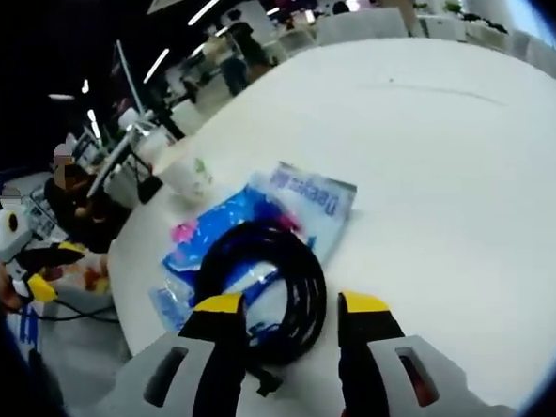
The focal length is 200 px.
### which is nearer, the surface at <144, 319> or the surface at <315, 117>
The surface at <144, 319>

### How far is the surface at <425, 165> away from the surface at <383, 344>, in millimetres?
166 mm

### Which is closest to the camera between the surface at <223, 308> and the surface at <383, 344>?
The surface at <383, 344>

